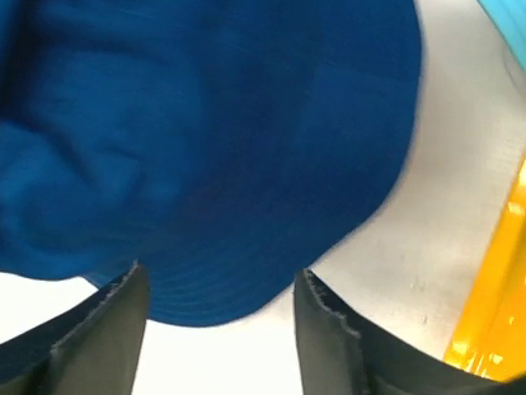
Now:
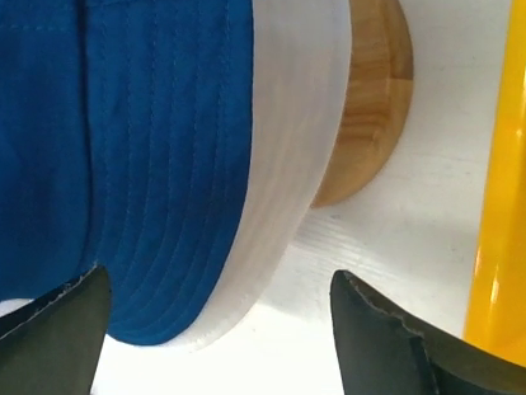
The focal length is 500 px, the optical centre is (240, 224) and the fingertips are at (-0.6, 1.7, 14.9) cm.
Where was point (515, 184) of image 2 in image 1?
[513, 245]
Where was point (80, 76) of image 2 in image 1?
[293, 110]
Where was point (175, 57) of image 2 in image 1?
[362, 114]
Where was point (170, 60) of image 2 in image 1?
[360, 114]
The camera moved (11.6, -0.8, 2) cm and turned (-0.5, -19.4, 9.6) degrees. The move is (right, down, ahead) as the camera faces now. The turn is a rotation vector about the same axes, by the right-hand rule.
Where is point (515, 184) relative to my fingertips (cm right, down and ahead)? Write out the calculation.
Same point in image 1: (513, 245)
Lens distortion: small
Corrected for the turn = (513, 245) rotated by (0.5, 19.4, -9.6) degrees = (794, 169)
Shift in x = 794 - 515 = 279 px
Pixels from centre = 794 - 240 = 554 px
Depth = (focal length · move right - pixels from centre · move ahead) / shift = (500 · 11.6 - 554 · 2) / 279 = (5800 - 1108) / 279 = 4692 / 279 = 16.8 cm
Right of the camera = (x - centre x) · depth / focal length = (515 - 240) · 16.8 / 500 = 9.2 cm
Down from the camera = (y - centre y) · depth / focal length = (184 - 224) · 16.8 / 500 = -1.3 cm
From the fingertips = (right, down, depth) - fingertips = (9.2, -1.3, 16.8) - (-0.6, 1.7, 14.9) = (9.8, -3.0, 1.9) cm
Between the fingers? no
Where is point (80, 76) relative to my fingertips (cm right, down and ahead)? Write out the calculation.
Same point in image 1: (293, 110)
Lens distortion: small
Corrected for the turn = (293, 110) rotated by (0.5, 19.4, -9.6) degrees = (454, 71)
Shift in x = 454 - 80 = 374 px
Pixels from centre = 454 - 240 = 214 px
Depth = (focal length · move right - pixels from centre · move ahead) / shift = (500 · 11.6 - 214 · 2) / 374 = (5800 - 428) / 374 = 5372 / 374 = 14.4 cm
Right of the camera = (x - centre x) · depth / focal length = (80 - 240) · 14.4 / 500 = -4.6 cm
Down from the camera = (y - centre y) · depth / focal length = (76 - 224) · 14.4 / 500 = -4.3 cm
From the fingertips = (right, down, depth) - fingertips = (-4.6, -4.3, 14.4) - (-0.6, 1.7, 14.9) = (-4.0, -6.0, -0.5) cm
Between the fingers? no
